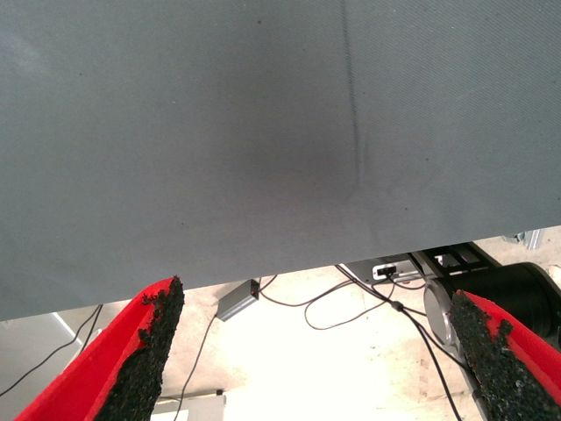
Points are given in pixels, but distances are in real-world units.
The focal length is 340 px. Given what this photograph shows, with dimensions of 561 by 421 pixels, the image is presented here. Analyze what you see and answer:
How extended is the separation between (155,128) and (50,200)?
0.09m

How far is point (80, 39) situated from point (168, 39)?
0.04 metres

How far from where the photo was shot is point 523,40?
0.19m

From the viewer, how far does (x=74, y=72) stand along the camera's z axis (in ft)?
0.59

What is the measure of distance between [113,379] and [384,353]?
1959 millimetres

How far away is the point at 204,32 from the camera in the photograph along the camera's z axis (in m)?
0.17

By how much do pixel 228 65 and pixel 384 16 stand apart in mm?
86

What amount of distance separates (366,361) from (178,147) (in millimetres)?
1901

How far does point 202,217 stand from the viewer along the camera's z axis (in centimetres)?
23.7

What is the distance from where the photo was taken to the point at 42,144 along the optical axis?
0.20 metres

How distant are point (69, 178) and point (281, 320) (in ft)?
4.99

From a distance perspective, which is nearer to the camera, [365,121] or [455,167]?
[365,121]

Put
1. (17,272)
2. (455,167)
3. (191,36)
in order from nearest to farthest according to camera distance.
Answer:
(191,36), (455,167), (17,272)

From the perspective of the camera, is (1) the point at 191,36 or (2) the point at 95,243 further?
(2) the point at 95,243

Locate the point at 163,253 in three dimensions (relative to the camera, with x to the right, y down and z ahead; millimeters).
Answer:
(-91, 30, 252)

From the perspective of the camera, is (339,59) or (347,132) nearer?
(339,59)

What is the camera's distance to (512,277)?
0.54 meters

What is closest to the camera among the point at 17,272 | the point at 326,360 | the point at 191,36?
the point at 191,36

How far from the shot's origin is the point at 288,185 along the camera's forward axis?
0.23m

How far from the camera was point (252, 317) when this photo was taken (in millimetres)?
1613

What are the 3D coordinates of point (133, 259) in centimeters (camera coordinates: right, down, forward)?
(-11.4, 3.4, 25.3)

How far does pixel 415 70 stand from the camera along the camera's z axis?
0.629 feet

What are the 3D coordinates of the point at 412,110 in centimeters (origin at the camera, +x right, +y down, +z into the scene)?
(7.6, -6.2, 20.4)
